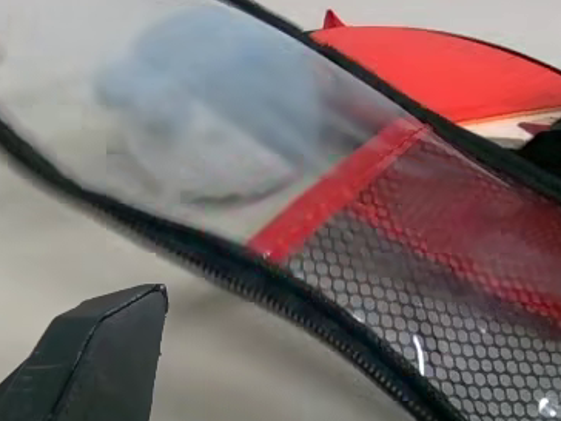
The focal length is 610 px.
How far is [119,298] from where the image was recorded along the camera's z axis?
9.1cm

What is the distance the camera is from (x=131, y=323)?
0.288 feet

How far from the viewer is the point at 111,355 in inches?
3.11

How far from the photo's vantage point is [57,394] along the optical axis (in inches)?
2.60

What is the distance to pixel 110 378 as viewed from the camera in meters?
0.08

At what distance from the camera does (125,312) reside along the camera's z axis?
0.280 ft

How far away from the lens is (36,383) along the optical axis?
0.223ft

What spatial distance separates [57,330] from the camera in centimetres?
7.7
